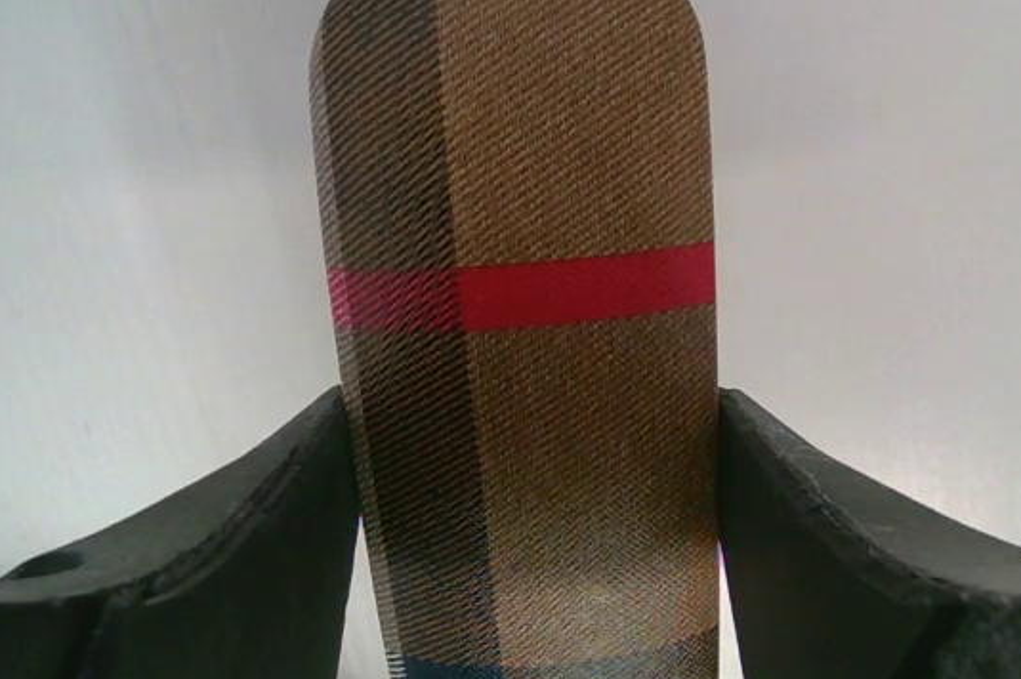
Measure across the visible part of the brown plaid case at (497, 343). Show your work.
Physical span: about 6.0 cm
Endpoints: (337, 352), (715, 333)
Apparent span = sqrt((715 - 337)^2 + (352 - 333)^2) = 378 px
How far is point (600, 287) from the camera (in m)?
0.121
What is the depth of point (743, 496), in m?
0.124
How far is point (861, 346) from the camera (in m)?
0.199
